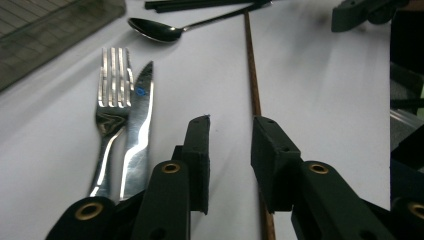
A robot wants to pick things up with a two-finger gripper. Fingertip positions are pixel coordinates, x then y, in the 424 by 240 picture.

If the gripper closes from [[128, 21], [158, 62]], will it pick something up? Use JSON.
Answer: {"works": true}

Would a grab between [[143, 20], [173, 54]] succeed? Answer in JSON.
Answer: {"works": true}

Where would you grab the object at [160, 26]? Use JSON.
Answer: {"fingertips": [[140, 12], [173, 65]]}

